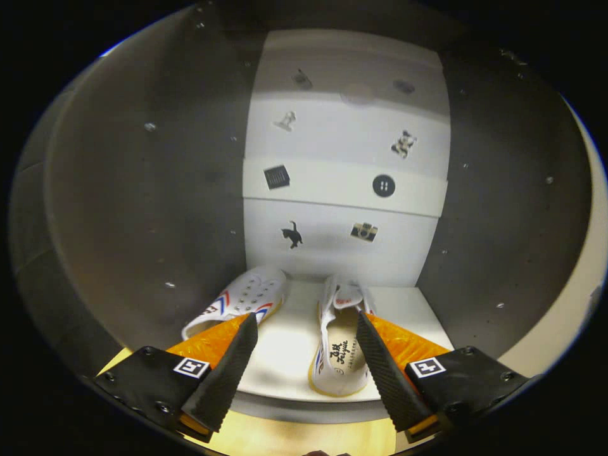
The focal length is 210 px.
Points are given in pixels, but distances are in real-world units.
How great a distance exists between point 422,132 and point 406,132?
0.097 ft

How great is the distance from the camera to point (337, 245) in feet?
1.140

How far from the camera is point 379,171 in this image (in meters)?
0.302

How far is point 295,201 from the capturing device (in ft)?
1.086

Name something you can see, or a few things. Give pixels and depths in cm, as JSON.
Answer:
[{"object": "white back panel", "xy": [345, 190], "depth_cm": 31.7}, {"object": "open shoe cabinet", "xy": [154, 209], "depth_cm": 14.5}, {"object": "pale bottom shelf", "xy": [287, 354], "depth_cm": 19.9}]

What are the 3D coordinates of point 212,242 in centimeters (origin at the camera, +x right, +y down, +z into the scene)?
(-12.0, 2.1, 25.3)

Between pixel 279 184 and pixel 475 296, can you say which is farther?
pixel 279 184

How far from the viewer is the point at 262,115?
0.292 meters

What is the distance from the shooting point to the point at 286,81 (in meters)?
0.268

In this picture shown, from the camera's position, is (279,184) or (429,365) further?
(279,184)

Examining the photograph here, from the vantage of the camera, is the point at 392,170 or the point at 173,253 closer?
the point at 173,253

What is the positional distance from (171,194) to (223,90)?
17.5cm

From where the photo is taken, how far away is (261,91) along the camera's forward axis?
0.276m

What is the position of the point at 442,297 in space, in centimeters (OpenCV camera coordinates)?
(22.2, 12.6, 26.2)

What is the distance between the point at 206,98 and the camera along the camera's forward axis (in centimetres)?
17.4

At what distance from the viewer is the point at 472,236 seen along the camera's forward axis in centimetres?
21.5

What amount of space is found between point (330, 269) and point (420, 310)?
0.183 meters

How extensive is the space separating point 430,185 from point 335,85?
0.253 m
